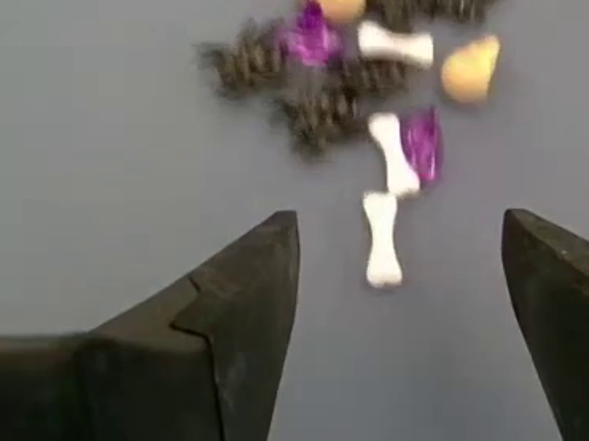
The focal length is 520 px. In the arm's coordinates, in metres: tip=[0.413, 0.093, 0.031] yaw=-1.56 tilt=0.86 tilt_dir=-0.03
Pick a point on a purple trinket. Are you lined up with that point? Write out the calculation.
Purple trinket: at (419, 123)
Spot straight below the gripper: (390, 278)
Offset right in the picture ≈ 0.011 m
Offset up in the picture ≈ 0.047 m
Picture right, in the arm's axes = (cos(yaw), sin(yaw)) = (cos(-1.56), sin(-1.56)) = (0.011, -1.000)
Picture up, in the arm's axes = (-sin(yaw), cos(yaw)) = (1.000, 0.011)
Move = offset right × picture right + offset up × picture up = 0.011 × (0.011, -1.000) + 0.047 × (1.000, 0.011) = (0.047, -0.010) m
Target = tip + move = (0.413, 0.093) + (0.047, -0.010) = (0.460, 0.083) m
Distance to move = √(0.047² + (-0.010)²) = 0.048 m
Lined up (within 0.02 m)? 0.048 ≥ 0.02, so no
